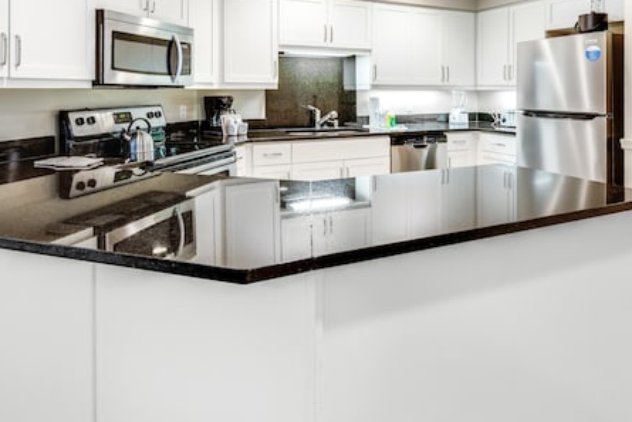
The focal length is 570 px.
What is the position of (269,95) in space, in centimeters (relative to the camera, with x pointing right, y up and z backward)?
(-41, 100, -491)

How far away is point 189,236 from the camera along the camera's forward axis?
1.22 meters

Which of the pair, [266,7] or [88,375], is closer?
[88,375]

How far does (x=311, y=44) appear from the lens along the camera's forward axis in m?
4.58

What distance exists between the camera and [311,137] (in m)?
4.42

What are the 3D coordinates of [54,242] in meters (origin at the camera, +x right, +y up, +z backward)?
(-0.55, -0.06, -1.22)

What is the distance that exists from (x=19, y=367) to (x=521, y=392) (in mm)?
1240

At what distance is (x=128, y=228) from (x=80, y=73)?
186 cm

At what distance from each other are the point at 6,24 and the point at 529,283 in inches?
90.5

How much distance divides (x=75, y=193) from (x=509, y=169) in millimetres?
1524

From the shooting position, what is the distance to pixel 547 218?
1.33 m

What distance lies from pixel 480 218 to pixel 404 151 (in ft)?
11.7

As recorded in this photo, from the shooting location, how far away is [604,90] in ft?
11.3

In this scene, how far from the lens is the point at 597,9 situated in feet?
13.5

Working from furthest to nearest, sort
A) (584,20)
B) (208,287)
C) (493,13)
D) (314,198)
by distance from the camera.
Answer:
(493,13) → (584,20) → (314,198) → (208,287)

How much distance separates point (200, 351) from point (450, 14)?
484 cm

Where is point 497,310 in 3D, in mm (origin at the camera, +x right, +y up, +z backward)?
(455, -248, -1418)

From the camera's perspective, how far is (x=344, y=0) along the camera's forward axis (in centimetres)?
469

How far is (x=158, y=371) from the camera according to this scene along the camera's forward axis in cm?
121

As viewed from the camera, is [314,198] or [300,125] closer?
[314,198]

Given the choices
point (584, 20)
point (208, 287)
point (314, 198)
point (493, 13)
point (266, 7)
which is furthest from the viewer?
point (493, 13)

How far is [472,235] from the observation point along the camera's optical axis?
1238 millimetres

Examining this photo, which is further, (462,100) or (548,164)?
(462,100)
